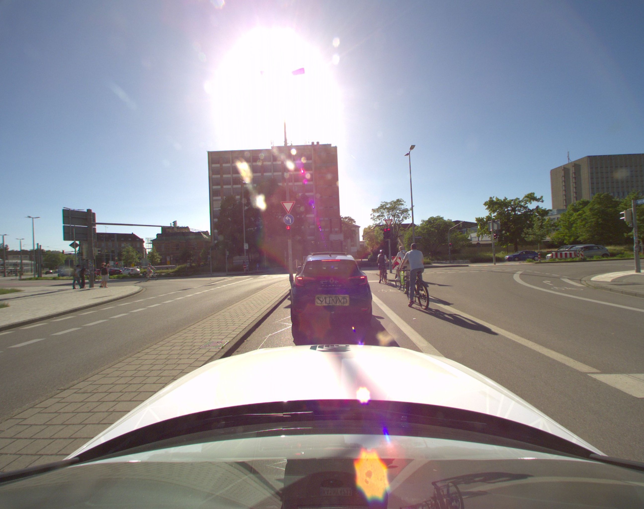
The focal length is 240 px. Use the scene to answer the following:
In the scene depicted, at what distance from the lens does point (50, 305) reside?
1019 cm

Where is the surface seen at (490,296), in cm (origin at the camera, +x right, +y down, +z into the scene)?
(561, 147, 822)

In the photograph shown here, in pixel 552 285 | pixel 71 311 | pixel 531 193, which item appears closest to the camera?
pixel 71 311

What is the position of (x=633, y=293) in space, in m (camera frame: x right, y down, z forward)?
(9.97, 1.30, 7.82)

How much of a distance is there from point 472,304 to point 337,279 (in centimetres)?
467

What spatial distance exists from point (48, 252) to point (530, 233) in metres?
99.3

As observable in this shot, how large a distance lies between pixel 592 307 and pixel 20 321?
1583 cm

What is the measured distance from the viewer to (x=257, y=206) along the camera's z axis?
50192 mm

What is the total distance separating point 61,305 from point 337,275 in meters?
12.2

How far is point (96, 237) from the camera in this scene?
19836 mm

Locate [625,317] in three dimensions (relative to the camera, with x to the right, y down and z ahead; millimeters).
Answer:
(6630, 1414, 5334)

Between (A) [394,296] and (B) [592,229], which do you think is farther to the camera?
(B) [592,229]

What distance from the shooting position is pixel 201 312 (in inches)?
273

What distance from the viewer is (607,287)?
883 centimetres

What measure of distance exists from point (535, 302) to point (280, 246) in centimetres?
4706

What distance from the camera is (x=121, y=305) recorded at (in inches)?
361

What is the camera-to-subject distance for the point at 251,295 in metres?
8.67

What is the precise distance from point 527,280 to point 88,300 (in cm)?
2061

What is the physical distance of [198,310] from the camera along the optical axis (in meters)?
7.13

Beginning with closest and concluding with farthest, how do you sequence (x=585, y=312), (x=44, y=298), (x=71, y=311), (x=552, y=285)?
(x=585, y=312) → (x=71, y=311) → (x=552, y=285) → (x=44, y=298)

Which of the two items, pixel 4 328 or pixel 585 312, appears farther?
pixel 4 328

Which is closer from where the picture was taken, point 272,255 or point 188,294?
point 188,294

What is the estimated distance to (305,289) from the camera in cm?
501
